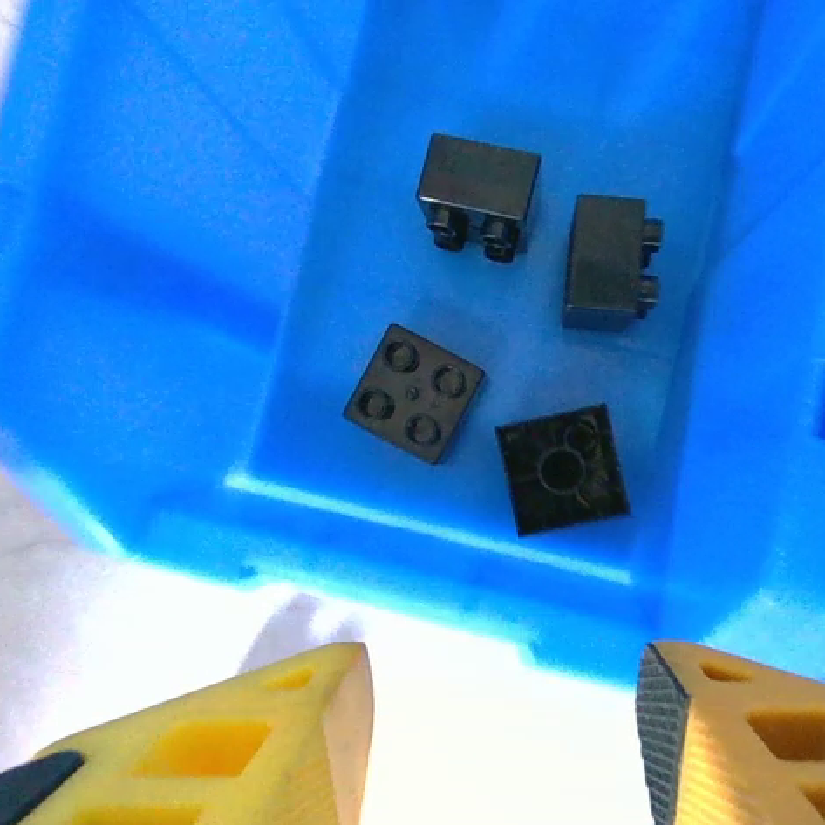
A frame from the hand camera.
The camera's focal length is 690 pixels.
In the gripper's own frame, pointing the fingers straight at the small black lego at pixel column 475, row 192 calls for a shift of 0.01 meters to the left and 0.05 meters up.
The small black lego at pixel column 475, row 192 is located 0.14 meters from the end effector's fingertips.
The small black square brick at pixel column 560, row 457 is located 0.11 meters from the end effector's fingertips.
